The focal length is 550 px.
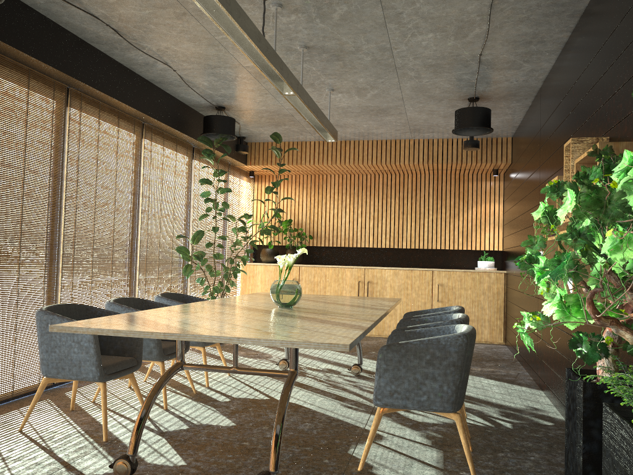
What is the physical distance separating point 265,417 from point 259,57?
2.96m

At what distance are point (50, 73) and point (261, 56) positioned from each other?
241 centimetres

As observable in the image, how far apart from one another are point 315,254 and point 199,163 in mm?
3380

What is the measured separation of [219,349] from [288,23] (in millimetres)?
3578

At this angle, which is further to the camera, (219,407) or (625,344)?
(219,407)

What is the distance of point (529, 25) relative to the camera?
4.86 metres

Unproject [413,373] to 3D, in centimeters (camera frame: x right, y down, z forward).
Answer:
(63, 87, 352)

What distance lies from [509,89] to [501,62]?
3.11ft

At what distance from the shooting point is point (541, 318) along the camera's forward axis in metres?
2.47

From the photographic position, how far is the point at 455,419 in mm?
3558

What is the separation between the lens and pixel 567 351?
4891mm

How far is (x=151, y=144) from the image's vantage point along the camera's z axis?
727 cm

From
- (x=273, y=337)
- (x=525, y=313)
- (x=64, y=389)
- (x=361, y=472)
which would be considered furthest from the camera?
(x=64, y=389)

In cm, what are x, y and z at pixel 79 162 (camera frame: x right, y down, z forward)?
(-252, -80, 583)

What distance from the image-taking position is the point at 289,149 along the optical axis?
8.39m

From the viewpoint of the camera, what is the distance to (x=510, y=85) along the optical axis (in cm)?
647

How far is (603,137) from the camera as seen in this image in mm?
3792

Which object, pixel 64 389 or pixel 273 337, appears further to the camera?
pixel 64 389

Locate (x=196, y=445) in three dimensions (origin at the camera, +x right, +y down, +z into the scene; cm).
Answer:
(-86, 150, 396)

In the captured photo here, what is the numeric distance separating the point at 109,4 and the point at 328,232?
676 cm

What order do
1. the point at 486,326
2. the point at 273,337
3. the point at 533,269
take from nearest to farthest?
the point at 533,269
the point at 273,337
the point at 486,326

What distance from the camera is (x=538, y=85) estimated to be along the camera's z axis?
21.2 feet

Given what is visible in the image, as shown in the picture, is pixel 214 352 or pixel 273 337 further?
pixel 214 352
